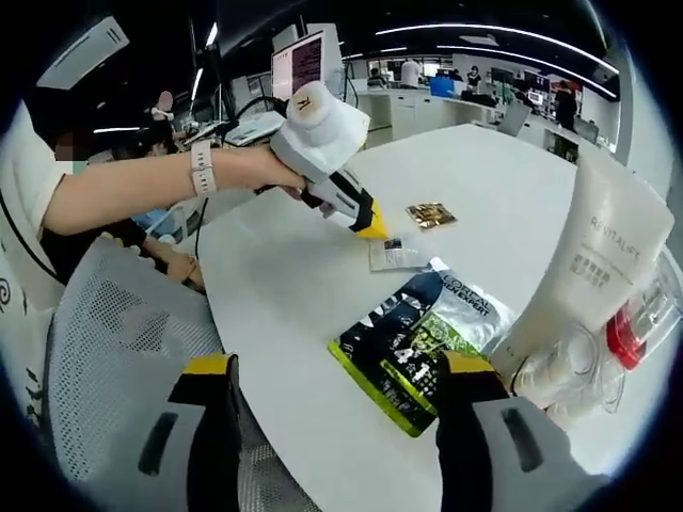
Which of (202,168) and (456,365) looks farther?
(202,168)

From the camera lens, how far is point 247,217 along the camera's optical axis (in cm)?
40.3

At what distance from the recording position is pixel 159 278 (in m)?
0.215

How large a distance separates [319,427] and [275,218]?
326mm

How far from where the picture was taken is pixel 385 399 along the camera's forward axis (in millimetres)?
153

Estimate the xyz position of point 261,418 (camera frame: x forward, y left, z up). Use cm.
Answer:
(15.1, 6.6, -14.1)

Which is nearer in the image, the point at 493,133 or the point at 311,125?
the point at 311,125

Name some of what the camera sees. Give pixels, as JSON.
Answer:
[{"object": "mesh chair", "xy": [108, 353]}]

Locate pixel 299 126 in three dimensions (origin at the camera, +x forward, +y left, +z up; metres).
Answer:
(0.146, 0.029, 0.097)

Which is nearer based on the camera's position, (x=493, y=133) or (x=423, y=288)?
(x=423, y=288)

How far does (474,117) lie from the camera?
1993 millimetres

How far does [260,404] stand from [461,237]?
0.306 meters

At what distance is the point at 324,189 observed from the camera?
0.215 m

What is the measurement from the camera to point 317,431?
0.141 meters

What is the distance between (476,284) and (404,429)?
16.9 centimetres

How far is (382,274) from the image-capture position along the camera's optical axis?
25.1 centimetres

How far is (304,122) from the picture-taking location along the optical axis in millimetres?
141

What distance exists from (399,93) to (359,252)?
2.926m
